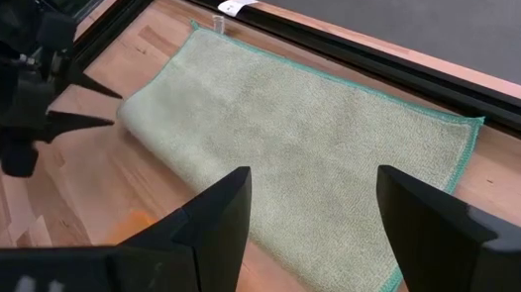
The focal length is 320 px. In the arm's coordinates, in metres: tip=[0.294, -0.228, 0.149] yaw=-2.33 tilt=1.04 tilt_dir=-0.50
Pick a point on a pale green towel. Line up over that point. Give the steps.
Pale green towel: at (236, 108)
Spot straight below the gripper: (391, 272)
Error right in the image ≈ -0.143 m
Error up in the image ≈ 0.190 m
Image right, in the arm's axes = (cos(yaw), sin(yaw)) = (cos(-2.33), sin(-2.33)) = (-0.688, -0.725)
Image up, in the arm's axes = (-sin(yaw), cos(yaw)) = (0.725, -0.688)
Move = error right × image right + error up × image up = -0.143 × (-0.688, -0.725) + 0.190 × (0.725, -0.688) = (0.236, -0.027) m
Goal = tip + move = (0.294, -0.228) + (0.236, -0.027) = (0.530, -0.255) m
Length of the move = √(0.236² + (-0.027)²) = 0.238 m
Lined up before moving (within 0.02 m)? 0.238 ≥ 0.02, so no
